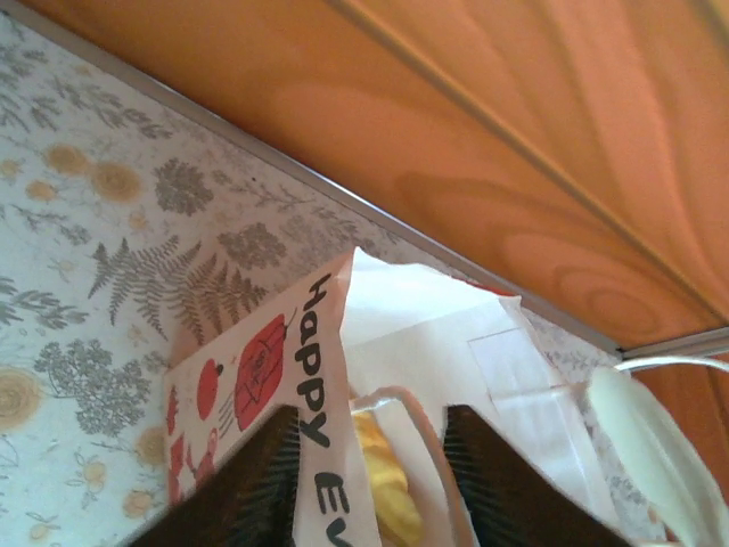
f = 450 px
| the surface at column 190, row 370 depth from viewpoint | 30.7 centimeters. |
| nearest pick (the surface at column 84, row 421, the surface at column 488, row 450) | The surface at column 488, row 450. |
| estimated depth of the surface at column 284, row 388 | 18.3 centimeters. |
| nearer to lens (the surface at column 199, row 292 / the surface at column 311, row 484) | The surface at column 311, row 484. |
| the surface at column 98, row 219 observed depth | 37.4 centimeters. |
